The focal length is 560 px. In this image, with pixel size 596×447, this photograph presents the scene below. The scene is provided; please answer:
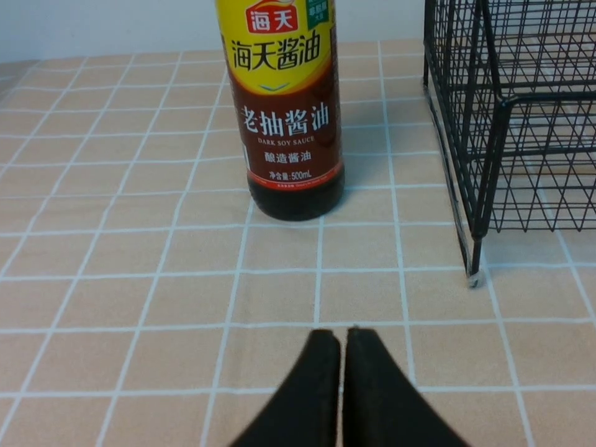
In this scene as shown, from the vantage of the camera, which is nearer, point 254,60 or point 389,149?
point 254,60

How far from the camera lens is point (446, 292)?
31.3cm

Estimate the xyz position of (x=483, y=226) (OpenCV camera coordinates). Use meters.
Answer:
(0.095, 0.002, 0.283)

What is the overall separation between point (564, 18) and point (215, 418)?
48.8 cm

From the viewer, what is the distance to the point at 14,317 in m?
0.327

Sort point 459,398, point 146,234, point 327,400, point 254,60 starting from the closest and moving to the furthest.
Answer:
point 327,400 → point 459,398 → point 254,60 → point 146,234

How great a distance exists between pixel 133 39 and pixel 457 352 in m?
0.453

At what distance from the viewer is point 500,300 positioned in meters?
0.305

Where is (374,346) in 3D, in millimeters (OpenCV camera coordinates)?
(14, 23, 103)

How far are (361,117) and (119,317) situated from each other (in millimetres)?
248

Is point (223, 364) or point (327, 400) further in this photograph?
point (223, 364)

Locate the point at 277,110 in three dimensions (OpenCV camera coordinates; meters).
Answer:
(-0.012, -0.063, 0.316)

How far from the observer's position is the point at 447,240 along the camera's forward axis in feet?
1.126

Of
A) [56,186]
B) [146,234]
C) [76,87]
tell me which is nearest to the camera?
[146,234]

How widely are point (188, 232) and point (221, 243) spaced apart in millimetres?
26

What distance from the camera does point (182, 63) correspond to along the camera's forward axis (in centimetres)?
55.6

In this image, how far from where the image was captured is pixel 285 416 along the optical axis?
81 millimetres

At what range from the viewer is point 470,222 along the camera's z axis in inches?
11.68

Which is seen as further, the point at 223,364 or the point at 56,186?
the point at 56,186

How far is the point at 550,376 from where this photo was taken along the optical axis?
0.267 m

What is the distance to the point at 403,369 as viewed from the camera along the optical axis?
27.8 cm

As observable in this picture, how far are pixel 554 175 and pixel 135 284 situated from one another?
283 millimetres

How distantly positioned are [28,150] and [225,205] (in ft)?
0.600
